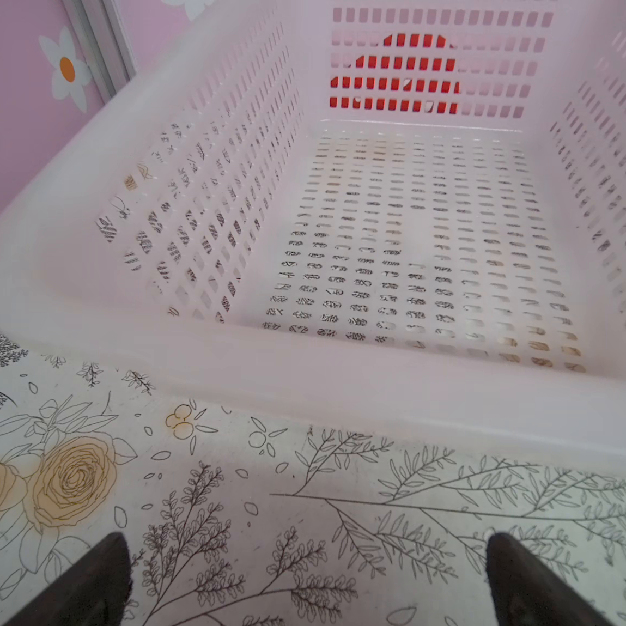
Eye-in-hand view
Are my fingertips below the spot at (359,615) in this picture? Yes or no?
no

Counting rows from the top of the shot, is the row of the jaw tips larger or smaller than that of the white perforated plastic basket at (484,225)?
larger

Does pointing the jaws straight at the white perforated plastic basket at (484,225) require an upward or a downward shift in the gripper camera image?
up

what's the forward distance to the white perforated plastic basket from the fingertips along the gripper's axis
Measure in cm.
19.1

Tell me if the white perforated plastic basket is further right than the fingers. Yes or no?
yes

